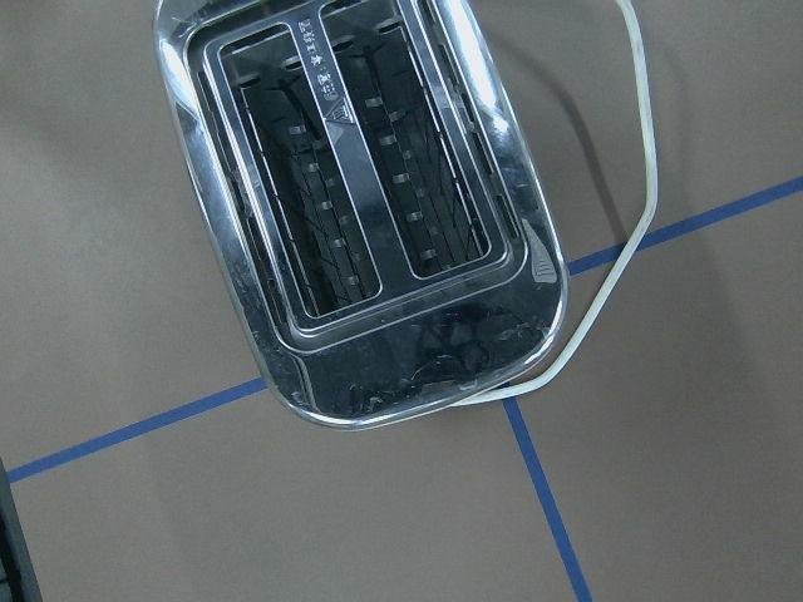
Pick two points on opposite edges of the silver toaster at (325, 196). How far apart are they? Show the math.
Physical span: about 15.2 cm
Edges: (211, 233), (521, 134)
Apparent span = sqrt((521 - 211)^2 + (233 - 134)^2) = 325 px
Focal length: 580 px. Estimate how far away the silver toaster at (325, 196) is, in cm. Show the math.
Depth = focal length * physical span / apparent span = 580 * 15.2 / 325 = 27.1 cm
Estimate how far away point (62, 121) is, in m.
0.49
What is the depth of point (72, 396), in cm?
47.1
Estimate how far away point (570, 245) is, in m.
0.44
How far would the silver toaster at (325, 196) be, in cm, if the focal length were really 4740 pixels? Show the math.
Depth = focal length * physical span / apparent span = 4740 * 15.2 / 325 = 221.7 cm
